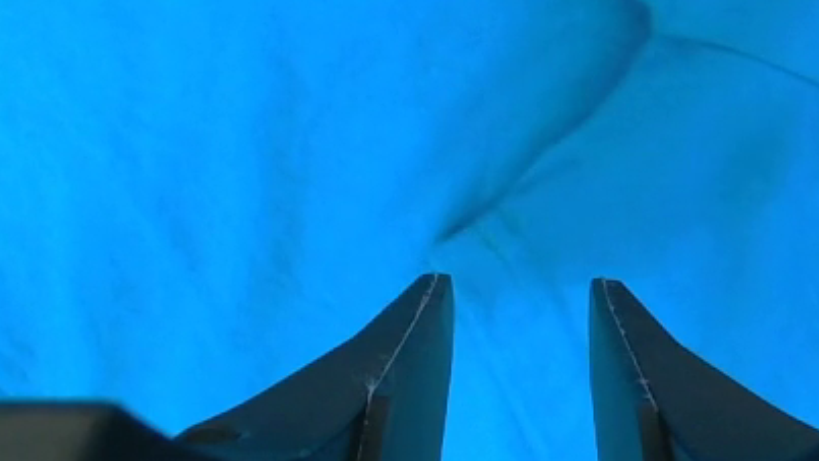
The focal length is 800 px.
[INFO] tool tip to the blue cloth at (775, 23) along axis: 59 mm
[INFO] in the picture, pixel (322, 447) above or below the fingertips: below
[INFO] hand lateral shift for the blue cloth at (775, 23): 56 mm to the right
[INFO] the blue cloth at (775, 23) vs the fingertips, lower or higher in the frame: higher
